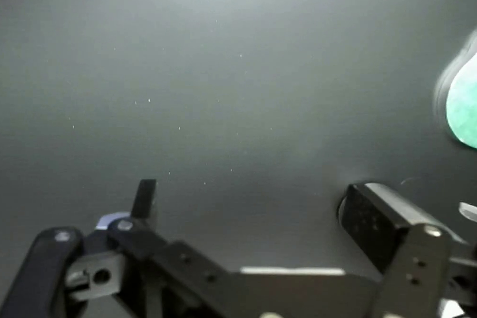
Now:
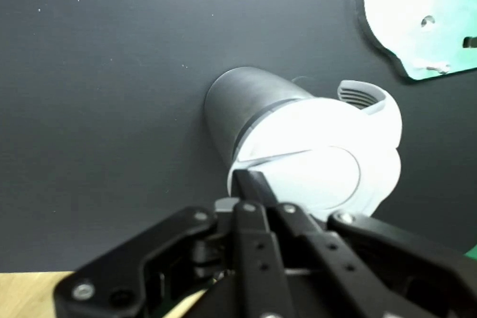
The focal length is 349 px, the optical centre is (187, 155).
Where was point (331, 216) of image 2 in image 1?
on the gripper
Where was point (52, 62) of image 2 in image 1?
[219, 214]
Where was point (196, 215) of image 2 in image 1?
on the gripper
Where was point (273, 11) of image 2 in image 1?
[376, 140]
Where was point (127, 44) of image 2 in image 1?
[271, 189]
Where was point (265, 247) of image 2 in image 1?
on the gripper
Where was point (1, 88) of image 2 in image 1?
[186, 240]
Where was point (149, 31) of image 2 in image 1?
[286, 176]
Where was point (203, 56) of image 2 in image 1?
[329, 183]
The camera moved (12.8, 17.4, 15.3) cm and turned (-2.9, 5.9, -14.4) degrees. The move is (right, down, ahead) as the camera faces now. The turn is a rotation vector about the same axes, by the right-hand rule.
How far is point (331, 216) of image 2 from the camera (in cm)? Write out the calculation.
Same point in image 1: it moves with the camera, so can't triangulate
Depth: about 12.2 cm
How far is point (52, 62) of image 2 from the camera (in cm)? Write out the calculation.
Same point in image 1: (219, 214)
Lens distortion: small
With the camera's turn undone = (219, 214) rotated by (2.9, -5.9, 14.4) degrees = (170, 198)
Parallax in y = 198 - 62 = 136 px
Pixels from centre = 198 - 155 = 43 px
Depth = (focal length * move down - pixels from centre * move ahead) / parallax = (349 * 17.4 - 43 * 15.3) / 136 = (6072.6 - 657.9) / 136 = 5414.7 / 136 = 39.8 cm
